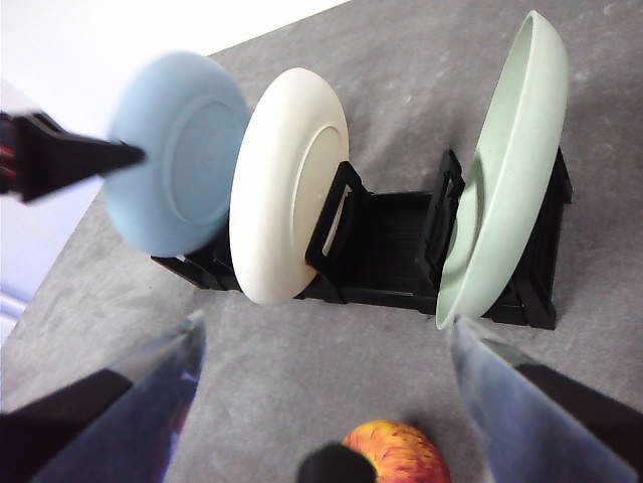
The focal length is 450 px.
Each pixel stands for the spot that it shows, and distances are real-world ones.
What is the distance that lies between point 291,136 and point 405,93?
277mm

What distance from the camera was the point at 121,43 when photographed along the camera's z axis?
3.323 feet

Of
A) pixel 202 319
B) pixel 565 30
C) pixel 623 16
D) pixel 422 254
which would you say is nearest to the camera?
pixel 422 254

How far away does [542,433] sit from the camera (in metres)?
0.088

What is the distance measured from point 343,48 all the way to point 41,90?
3.408 feet

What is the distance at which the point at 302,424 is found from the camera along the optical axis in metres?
0.383

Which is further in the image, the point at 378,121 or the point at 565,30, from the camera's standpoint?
the point at 378,121

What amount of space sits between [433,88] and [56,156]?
0.387 metres

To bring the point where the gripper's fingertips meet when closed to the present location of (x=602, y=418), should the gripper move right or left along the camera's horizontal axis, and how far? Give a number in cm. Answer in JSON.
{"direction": "right", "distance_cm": 4.8}

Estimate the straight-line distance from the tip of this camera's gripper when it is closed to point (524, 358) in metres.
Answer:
0.054

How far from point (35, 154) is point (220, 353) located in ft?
0.871

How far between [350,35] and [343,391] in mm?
526

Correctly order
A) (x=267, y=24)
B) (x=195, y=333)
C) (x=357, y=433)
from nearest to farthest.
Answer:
(x=195, y=333), (x=357, y=433), (x=267, y=24)

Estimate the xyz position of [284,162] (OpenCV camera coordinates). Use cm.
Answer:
(-3.1, -5.3, 30.8)

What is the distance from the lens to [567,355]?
30.4 cm

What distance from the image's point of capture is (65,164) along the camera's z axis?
1.012 ft

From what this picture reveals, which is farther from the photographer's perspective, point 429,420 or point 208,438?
point 208,438

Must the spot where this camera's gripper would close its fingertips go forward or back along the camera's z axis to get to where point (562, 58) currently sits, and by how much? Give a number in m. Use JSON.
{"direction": "forward", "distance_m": 0.086}

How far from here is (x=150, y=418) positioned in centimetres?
9.7

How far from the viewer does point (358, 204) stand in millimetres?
448

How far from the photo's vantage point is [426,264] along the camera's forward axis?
33.1 centimetres

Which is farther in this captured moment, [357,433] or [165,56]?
[165,56]

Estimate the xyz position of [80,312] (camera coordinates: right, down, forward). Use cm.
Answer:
(-37.6, 10.9, 68.8)

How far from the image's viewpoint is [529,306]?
0.973ft

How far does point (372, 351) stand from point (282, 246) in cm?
12.7

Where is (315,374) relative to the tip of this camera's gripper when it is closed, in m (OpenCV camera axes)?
(-0.012, 0.094, 0.268)

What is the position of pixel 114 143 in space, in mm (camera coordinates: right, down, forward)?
(-159, -71, 336)
